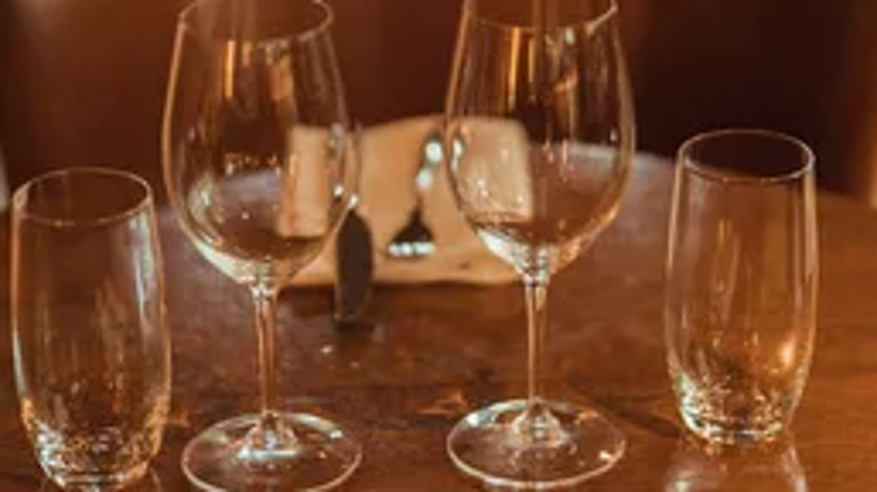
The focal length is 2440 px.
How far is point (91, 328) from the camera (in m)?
1.180
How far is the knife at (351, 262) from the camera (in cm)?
141.7
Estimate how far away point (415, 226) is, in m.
1.454
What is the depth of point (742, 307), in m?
1.236
